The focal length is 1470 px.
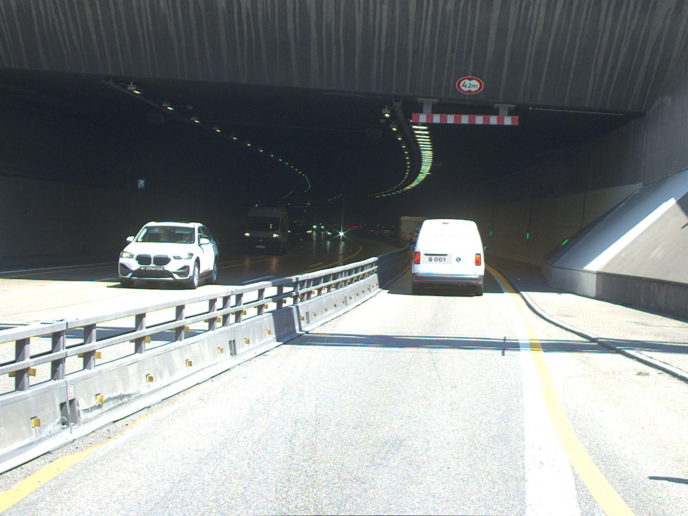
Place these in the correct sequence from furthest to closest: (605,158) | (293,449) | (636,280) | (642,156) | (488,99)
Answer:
1. (605,158)
2. (642,156)
3. (488,99)
4. (636,280)
5. (293,449)

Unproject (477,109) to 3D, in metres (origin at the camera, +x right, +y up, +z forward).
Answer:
(3.65, 4.03, 40.18)

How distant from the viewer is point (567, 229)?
199 feet

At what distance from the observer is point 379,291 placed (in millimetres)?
33441

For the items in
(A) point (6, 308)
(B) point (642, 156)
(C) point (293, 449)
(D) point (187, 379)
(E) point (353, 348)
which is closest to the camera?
(C) point (293, 449)

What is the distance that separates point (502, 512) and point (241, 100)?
38.2 metres

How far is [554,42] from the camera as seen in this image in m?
38.2

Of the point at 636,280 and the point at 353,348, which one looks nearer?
the point at 353,348

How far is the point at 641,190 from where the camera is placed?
1672 inches

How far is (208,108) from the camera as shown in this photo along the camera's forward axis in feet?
160

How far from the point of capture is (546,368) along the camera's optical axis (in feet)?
58.0

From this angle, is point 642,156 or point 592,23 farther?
point 642,156

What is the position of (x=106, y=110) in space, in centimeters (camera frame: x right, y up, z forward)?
(-855, 527, 5328)

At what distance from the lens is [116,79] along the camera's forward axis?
4151 centimetres

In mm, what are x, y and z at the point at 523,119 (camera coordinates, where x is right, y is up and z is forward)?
(5061, 3857, 41341)

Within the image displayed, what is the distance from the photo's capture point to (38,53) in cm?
4044

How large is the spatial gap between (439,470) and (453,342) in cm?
1138

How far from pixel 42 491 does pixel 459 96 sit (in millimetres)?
32585

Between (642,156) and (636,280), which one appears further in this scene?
(642,156)

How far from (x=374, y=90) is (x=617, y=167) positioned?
10.9 meters

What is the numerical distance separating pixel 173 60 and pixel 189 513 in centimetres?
3305

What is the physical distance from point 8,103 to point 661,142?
77.9 feet

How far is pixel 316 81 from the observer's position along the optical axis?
4049 centimetres
